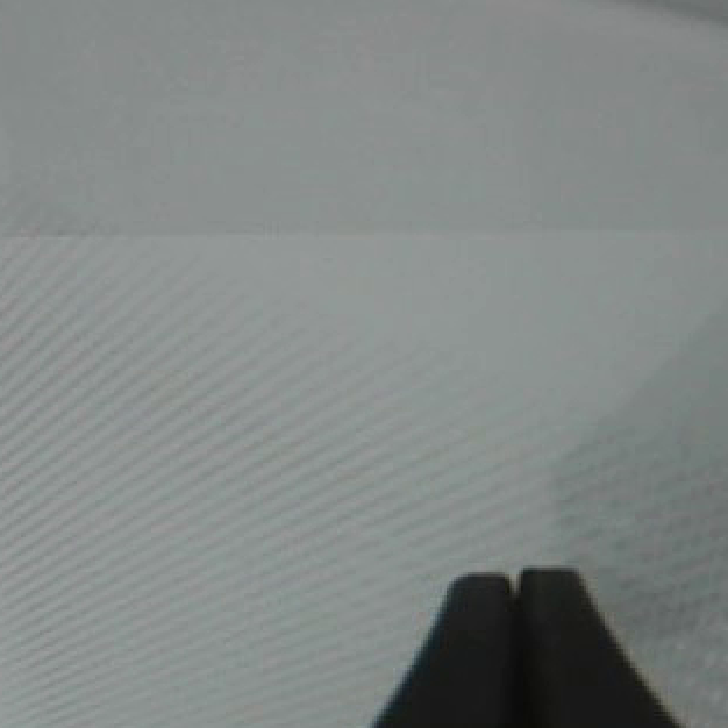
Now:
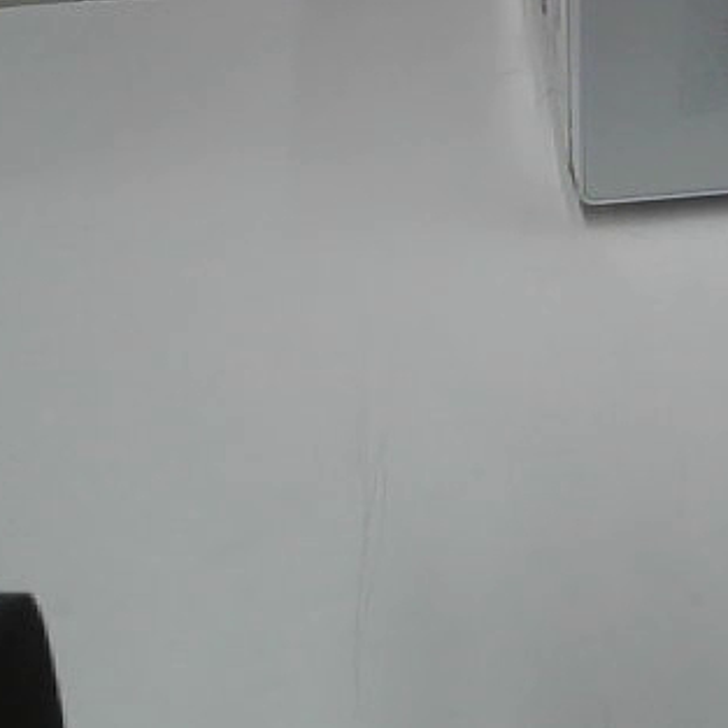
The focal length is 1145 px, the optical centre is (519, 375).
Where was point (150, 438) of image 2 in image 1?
out of view
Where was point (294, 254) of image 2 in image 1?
out of view
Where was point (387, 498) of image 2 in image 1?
out of view
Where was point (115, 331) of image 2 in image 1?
out of view
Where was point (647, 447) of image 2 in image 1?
out of view
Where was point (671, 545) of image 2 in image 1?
out of view
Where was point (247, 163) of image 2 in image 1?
out of view
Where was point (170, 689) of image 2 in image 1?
out of view
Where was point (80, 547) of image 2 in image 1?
out of view
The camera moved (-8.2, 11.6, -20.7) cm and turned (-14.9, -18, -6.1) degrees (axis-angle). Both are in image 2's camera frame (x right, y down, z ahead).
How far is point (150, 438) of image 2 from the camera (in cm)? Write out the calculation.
Same point in image 1: out of view, so can't triangulate
Depth by eye ≈ 47.5 cm
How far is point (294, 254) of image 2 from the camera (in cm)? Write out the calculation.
Same point in image 1: out of view, so can't triangulate
Depth by eye ≈ 54.4 cm
